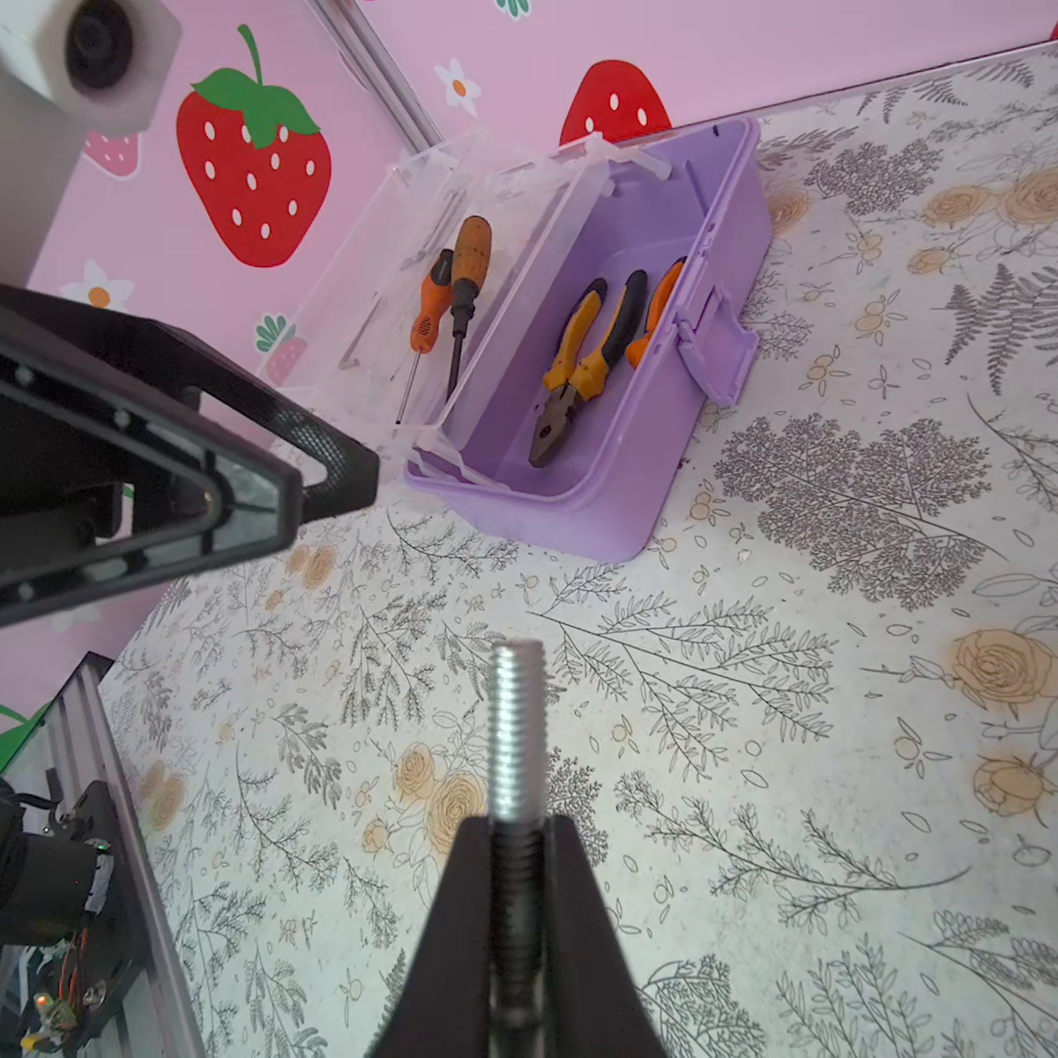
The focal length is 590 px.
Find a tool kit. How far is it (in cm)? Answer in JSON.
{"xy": [562, 236], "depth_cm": 38.1}
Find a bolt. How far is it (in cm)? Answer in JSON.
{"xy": [515, 809], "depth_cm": 9.0}
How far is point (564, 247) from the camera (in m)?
0.386
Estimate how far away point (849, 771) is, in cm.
22.8
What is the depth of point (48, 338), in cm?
10.6
